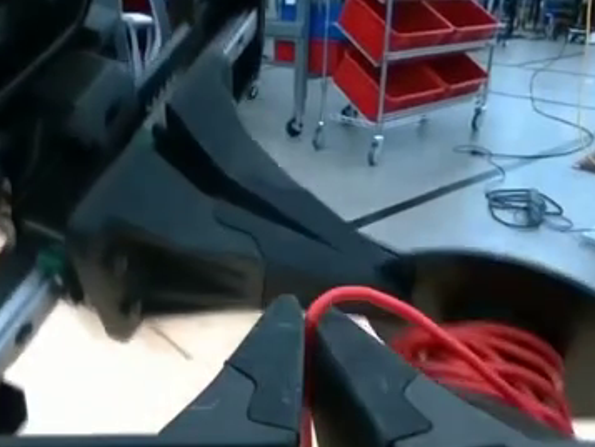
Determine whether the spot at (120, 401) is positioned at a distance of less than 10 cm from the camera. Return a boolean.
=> False
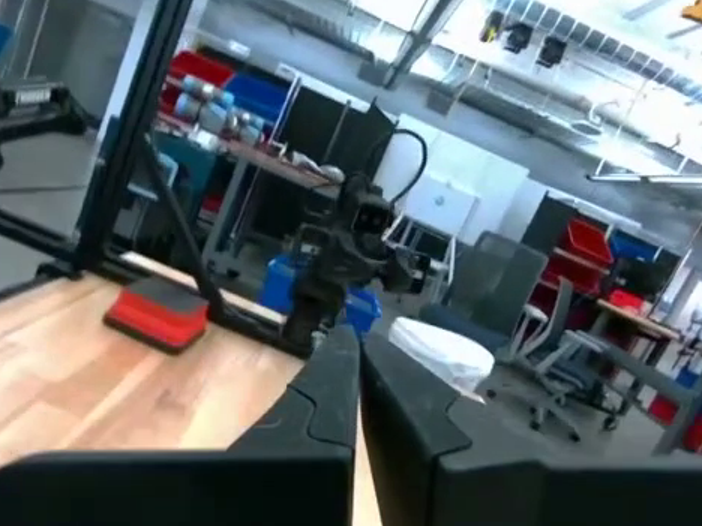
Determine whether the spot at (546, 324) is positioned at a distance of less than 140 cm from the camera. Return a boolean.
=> False
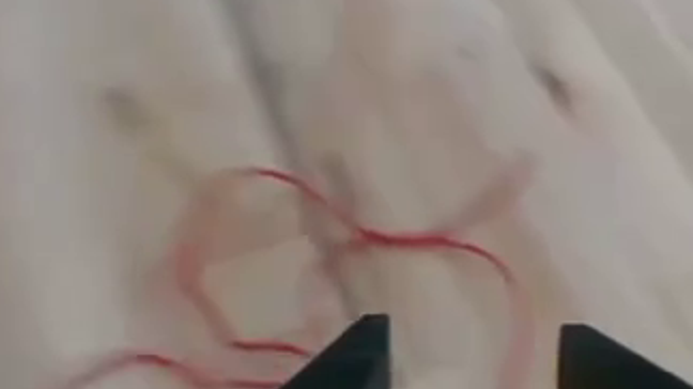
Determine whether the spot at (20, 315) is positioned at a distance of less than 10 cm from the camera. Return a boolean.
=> False
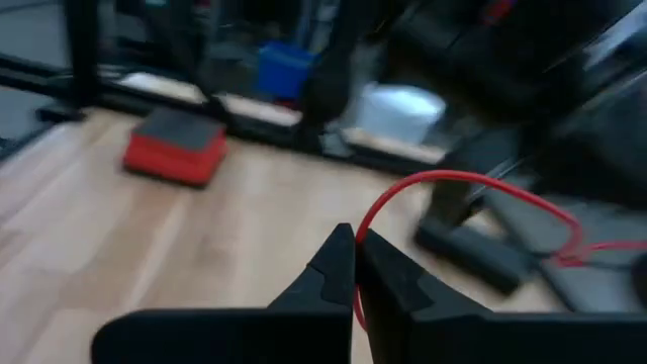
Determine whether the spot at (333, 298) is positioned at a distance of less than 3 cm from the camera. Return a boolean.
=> False
